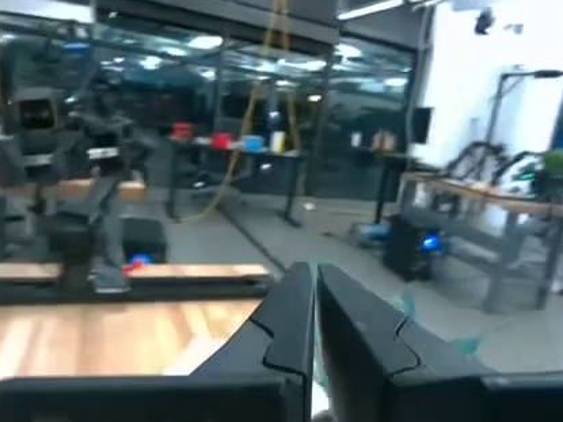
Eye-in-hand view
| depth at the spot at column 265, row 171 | 498.4 centimetres |
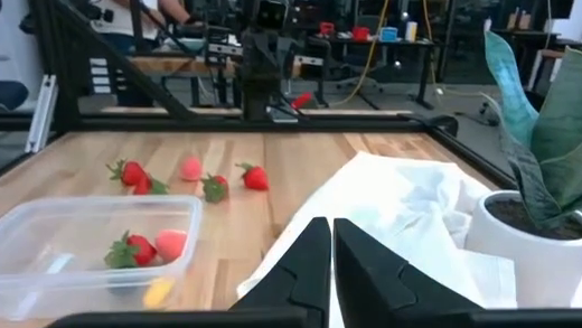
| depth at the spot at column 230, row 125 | 75.5 centimetres |
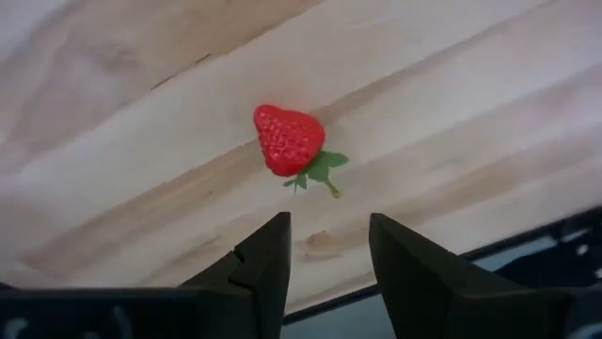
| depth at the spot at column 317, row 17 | 13.0 centimetres |
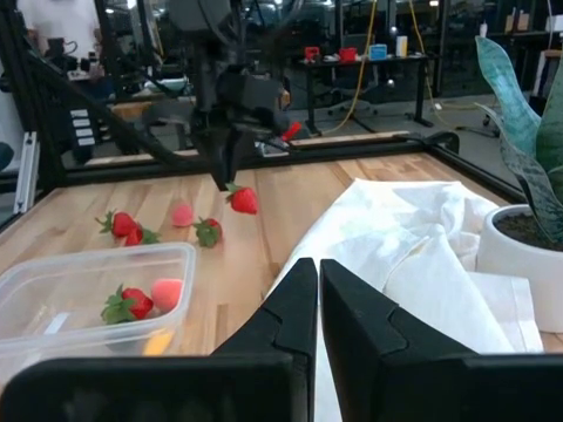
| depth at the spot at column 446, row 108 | 457.2 centimetres |
